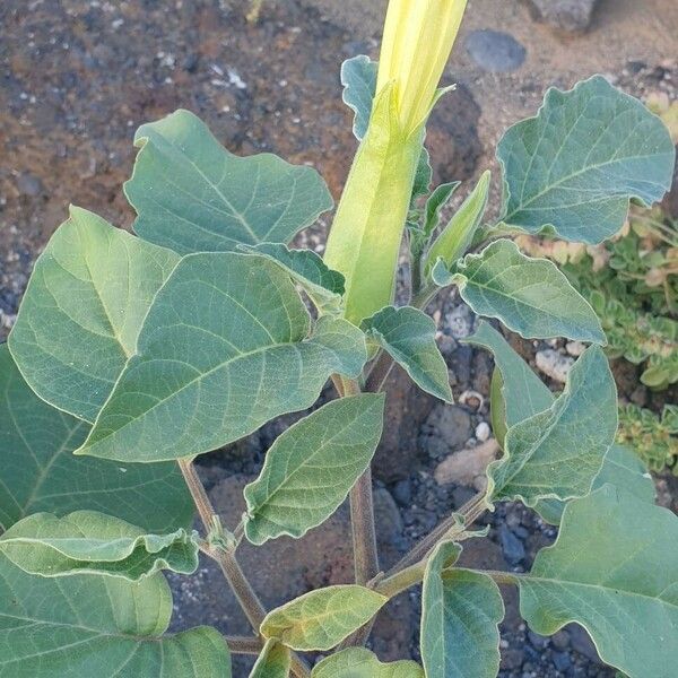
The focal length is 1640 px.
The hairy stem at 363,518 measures 0.9 cm across.
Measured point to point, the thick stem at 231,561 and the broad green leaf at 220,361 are 10.6 cm apart.
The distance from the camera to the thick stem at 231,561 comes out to 64.9 cm.
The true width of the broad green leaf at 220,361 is 6.1 cm.
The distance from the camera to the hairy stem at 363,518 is 71.5 cm.
